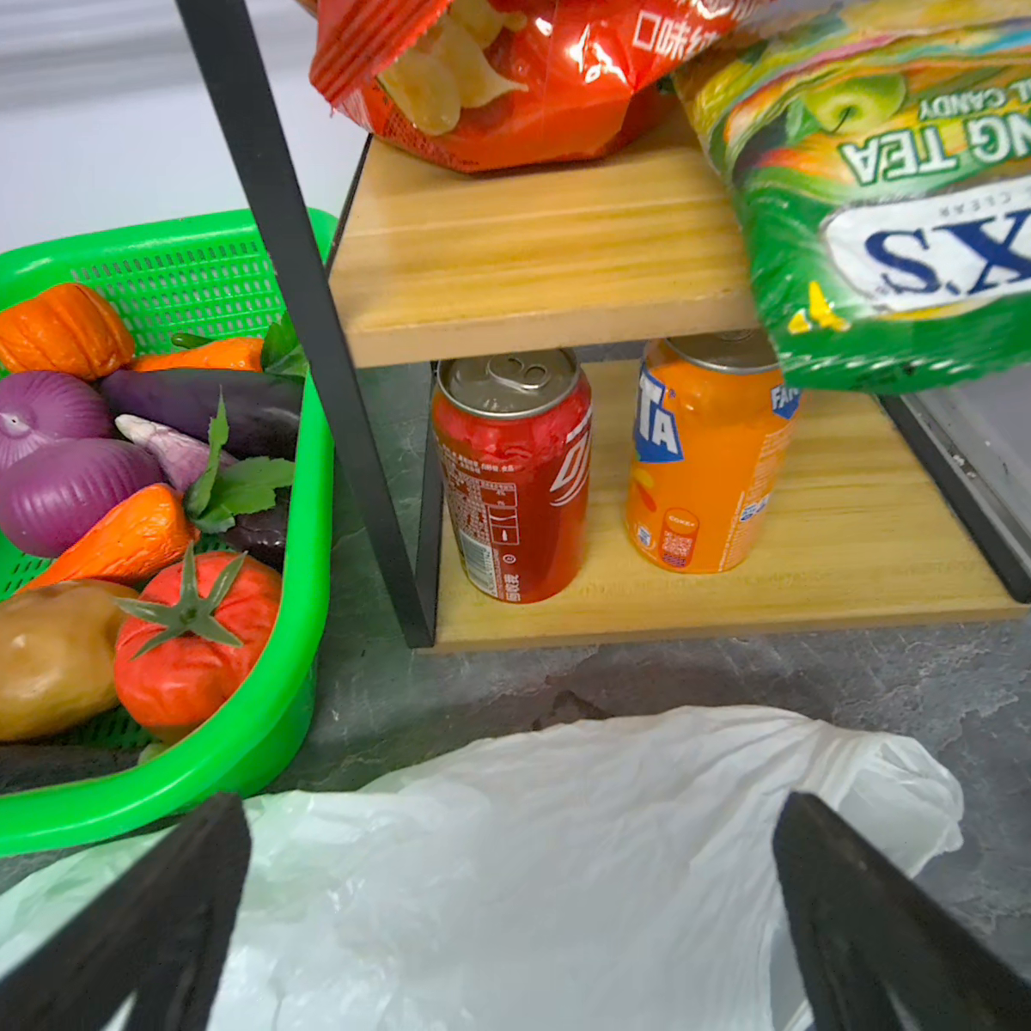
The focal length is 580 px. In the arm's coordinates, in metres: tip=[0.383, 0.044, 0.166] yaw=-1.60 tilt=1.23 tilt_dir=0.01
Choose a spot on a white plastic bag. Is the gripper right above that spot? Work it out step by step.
White plastic bag: at (523, 893)
Spot straight below the gripper: (537, 928)
Gap right in the picture ≈ -0.004 m
Gap up in the picture ≈ 0.008 m
Picture right, in the arm's axes = (cos(yaw), sin(yaw)) = (cos(-1.60), sin(-1.60)) = (-0.029, -1.000)
Picture up, in the arm's axes = (-sin(yaw), cos(yaw)) = (1.000, -0.029)
Move = gap right × picture right + gap up × picture up = -0.004 × (-0.029, -1.000) + 0.008 × (1.000, -0.029) = (0.008, 0.004) m
New position = tip + move = (0.383, 0.044) + (0.008, 0.004) = (0.391, 0.048) m
Distance to move = √(0.008² + 0.004²) = 0.009 m
Lined up (within 0.02 m)? 0.009 < 0.02, so yes
